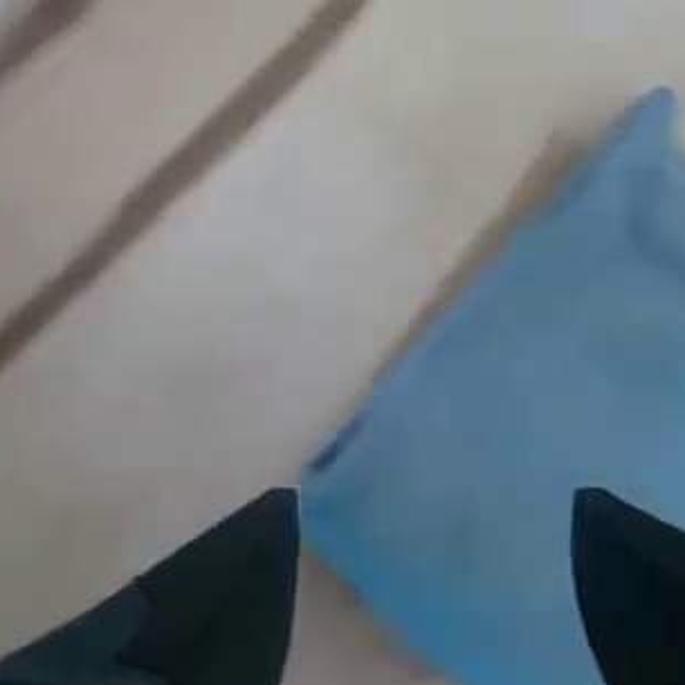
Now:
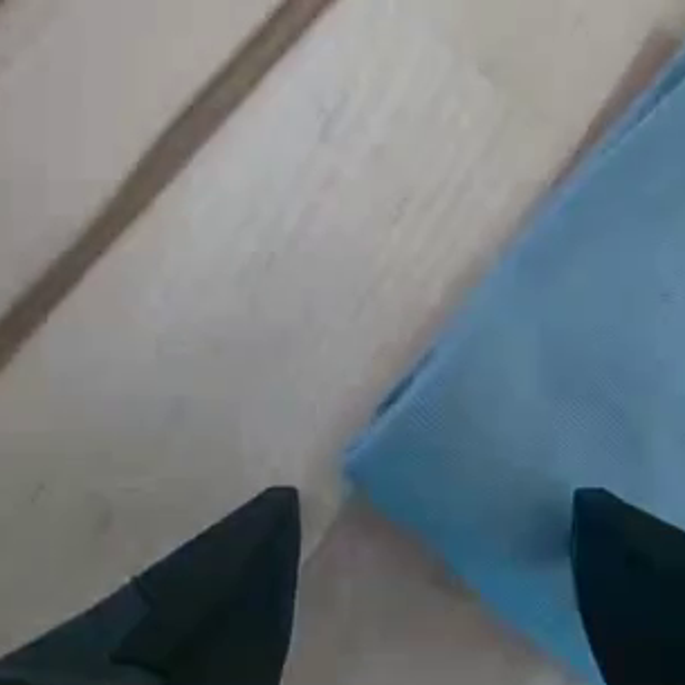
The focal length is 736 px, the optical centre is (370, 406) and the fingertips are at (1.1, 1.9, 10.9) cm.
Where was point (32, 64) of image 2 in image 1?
[35, 122]
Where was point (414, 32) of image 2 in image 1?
[345, 137]
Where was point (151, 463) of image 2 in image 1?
[115, 491]
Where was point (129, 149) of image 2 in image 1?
[103, 207]
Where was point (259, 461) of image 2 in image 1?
[209, 496]
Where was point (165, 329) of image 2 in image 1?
[129, 371]
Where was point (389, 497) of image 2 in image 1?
[328, 540]
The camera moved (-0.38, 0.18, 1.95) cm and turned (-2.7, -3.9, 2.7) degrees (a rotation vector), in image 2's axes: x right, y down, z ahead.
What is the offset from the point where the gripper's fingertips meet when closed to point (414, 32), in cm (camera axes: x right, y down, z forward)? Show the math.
In image 1: (345, 137)
Lens distortion: small
With the camera's turn undone = (345, 137) rotated by (2.7, 3.9, -2.7) degrees = (381, 97)
Disparity in y = 97 - 32 = 65 px
Pixels from centre = 97 - 406 = -309 px
Depth = (focal length * move down - pixels from centre * move ahead) / disparity = (736 * 0.18 - (-309) * 1.95) / 65 = (132.48 - (-602.55)) / 65 = 735.03 / 65 = 11.3 cm
Right of the camera = (x - centre x) * depth / focal length = (414 - 370) * 11.3 / 736 = 0.7 cm
Down from the camera = (y - centre y) * depth / focal length = (32 - 406) * 11.3 / 736 = -5.7 cm
From the fingertips = (right, down, depth) - fingertips = (0.7, -5.7, 11.3) - (1.1, 1.9, 10.9) = (-0.4, -7.6, 0.4) cm
If I closed now, would that point be between the fingertips? no
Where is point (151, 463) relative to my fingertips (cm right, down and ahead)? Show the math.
In image 1: (115, 491)
Lens distortion: small, but the parallax is too slight for a reliable depth
Depth ≈ 9.8 cm
Right of the camera = (x - centre x) * depth / focal length = (151 - 370) * 9.8 / 736 = -2.9 cm
Down from the camera = (y - centre y) * depth / focal length = (463 - 406) * 9.8 / 736 = 0.8 cm
From the fingertips = (right, down, depth) - fingertips = (-2.9, 0.8, 9.8) - (1.1, 1.9, 10.9) = (-4.0, -1.1, -1.1) cm
If I closed now, would that point be between the fingertips? maybe
